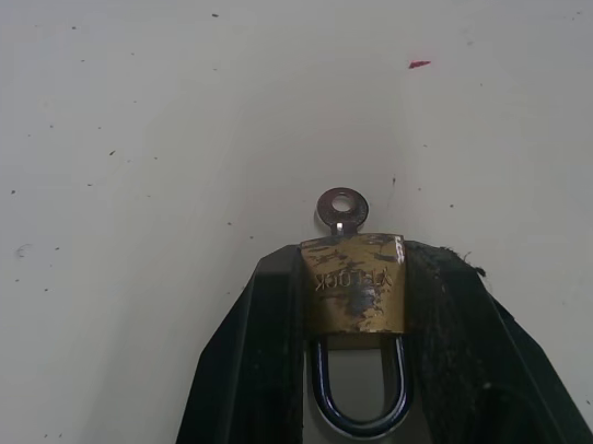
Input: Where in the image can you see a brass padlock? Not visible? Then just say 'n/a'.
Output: [351, 294]
